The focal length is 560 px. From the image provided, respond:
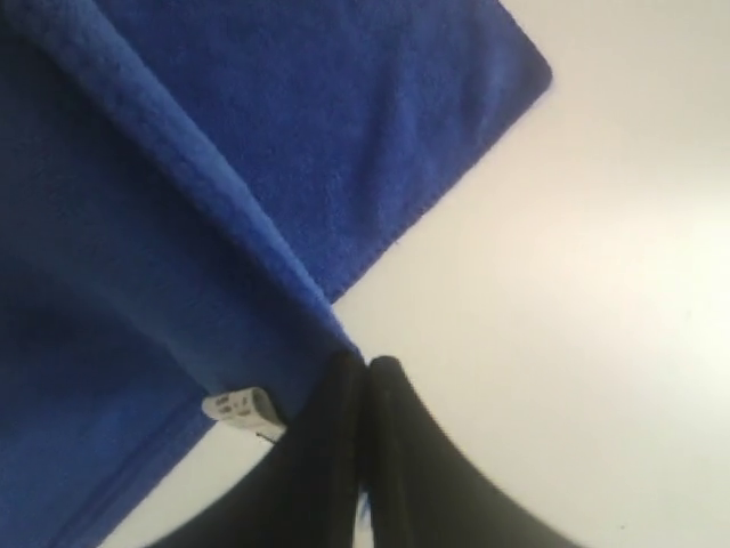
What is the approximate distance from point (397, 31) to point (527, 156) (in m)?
0.080

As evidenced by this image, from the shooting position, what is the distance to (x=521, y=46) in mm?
259

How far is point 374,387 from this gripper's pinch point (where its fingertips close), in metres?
0.022

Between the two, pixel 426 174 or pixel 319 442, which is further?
pixel 426 174

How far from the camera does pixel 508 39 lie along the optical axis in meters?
0.257

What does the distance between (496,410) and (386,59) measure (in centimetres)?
15.7

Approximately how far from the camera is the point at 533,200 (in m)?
0.256

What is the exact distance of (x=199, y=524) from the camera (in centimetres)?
6.1

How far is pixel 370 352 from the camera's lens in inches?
9.03

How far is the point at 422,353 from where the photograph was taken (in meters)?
0.236

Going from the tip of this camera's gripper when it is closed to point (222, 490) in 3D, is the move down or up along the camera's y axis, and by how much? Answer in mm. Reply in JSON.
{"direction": "down", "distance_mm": 57}

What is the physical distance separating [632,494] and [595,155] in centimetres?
15.7

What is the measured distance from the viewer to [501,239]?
0.820ft

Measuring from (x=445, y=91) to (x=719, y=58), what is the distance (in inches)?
6.20

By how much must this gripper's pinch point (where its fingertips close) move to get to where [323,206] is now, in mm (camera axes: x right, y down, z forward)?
(-16, -49, 106)

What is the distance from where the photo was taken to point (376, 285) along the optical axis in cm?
23.2

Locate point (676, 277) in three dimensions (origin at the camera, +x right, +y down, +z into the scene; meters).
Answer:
(0.152, 0.014, 0.276)

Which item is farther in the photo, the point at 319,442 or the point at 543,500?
the point at 543,500

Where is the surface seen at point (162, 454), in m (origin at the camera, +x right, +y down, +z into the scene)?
(-0.071, 0.073, 0.201)

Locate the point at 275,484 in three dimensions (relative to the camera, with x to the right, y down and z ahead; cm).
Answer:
(-1.1, 2.9, 7.1)

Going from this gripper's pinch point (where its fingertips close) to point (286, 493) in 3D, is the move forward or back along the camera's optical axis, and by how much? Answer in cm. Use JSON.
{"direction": "back", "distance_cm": 5.2}

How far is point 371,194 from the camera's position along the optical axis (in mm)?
232

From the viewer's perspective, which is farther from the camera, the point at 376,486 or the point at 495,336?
the point at 495,336

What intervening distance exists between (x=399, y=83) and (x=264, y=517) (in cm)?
20.5

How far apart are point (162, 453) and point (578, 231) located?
199mm
